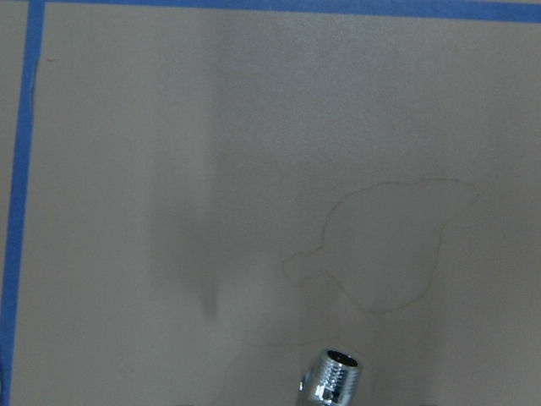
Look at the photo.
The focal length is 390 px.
The camera is separated from the point at 16,61 by 0.223 m.
From the viewpoint of this photo, the point at 524,165 is 0.201 m away.
The estimated depth of the point at 353,79 from the camera is 0.208 m.
Along the camera's viewing axis, the point at 183,361 is 0.216 m out.
The estimated depth of the point at 447,255 from the camera is 0.205 m.
From the viewpoint of this photo, the point at 146,211 is 0.217 m away.
